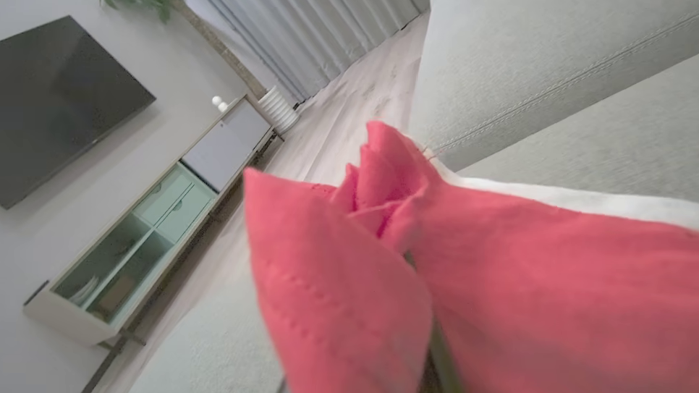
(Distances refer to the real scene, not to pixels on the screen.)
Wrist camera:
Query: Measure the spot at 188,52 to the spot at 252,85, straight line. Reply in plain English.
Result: Straight-line distance, the spot at 188,52 to the spot at 252,85: 0.54 metres.
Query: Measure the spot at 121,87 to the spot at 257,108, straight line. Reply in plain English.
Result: Straight-line distance, the spot at 121,87 to the spot at 257,108: 0.93 metres.
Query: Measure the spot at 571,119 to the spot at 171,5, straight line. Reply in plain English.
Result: Straight-line distance, the spot at 571,119 to the spot at 171,5: 3.50 metres.
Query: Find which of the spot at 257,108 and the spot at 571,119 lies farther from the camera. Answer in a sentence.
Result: Between the spot at 257,108 and the spot at 571,119, the more distant from the lens is the spot at 257,108.
